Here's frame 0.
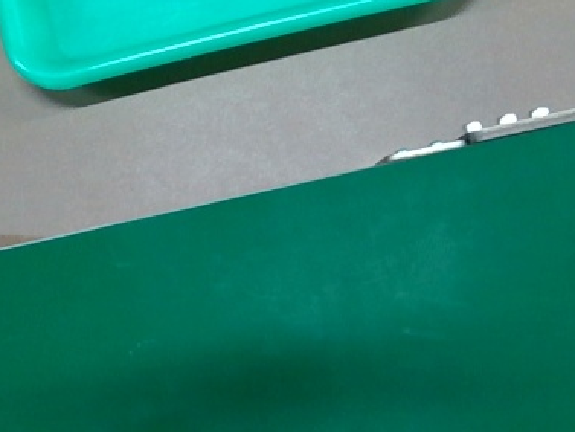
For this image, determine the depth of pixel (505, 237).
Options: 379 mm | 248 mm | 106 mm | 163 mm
248 mm
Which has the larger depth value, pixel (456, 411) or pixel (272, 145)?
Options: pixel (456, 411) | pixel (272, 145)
pixel (272, 145)
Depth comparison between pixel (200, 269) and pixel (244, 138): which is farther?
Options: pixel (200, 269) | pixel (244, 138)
pixel (244, 138)
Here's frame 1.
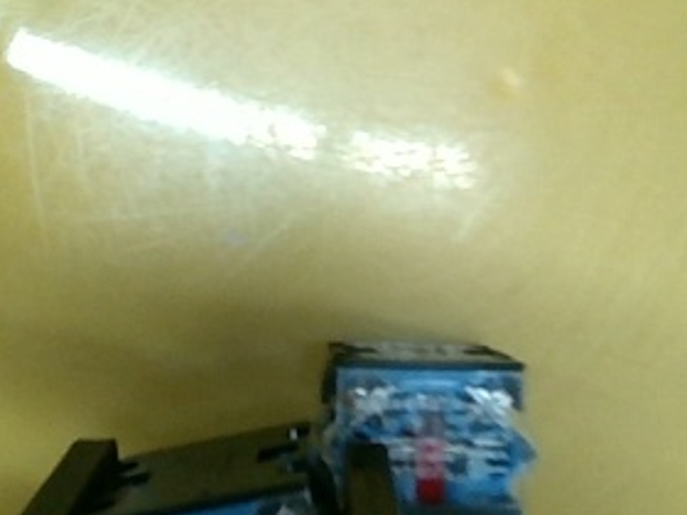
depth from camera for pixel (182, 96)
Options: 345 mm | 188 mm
188 mm
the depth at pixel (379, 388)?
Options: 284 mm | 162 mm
162 mm
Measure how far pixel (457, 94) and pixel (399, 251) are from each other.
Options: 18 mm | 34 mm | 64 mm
34 mm
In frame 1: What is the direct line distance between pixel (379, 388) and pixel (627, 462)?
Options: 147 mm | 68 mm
68 mm
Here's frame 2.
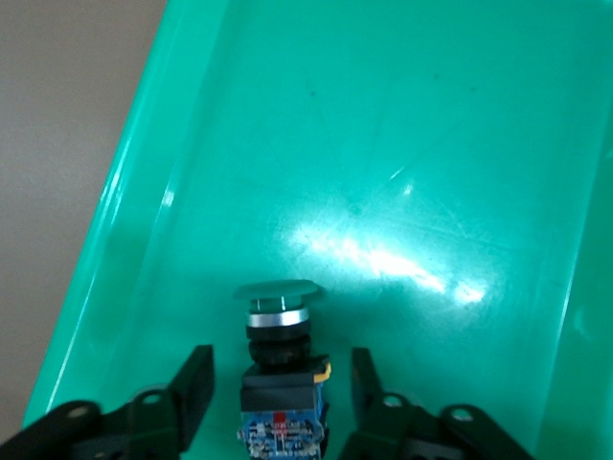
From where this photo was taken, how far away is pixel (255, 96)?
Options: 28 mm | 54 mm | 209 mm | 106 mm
209 mm
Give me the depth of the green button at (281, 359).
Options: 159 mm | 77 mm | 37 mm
159 mm
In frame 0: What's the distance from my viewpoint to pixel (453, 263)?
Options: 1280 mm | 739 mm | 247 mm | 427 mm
247 mm
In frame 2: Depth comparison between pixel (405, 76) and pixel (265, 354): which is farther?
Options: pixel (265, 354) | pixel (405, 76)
pixel (405, 76)
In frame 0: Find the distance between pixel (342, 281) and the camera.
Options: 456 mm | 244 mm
244 mm
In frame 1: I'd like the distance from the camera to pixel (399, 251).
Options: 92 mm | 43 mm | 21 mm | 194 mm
194 mm
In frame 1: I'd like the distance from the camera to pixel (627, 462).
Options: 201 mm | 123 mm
201 mm
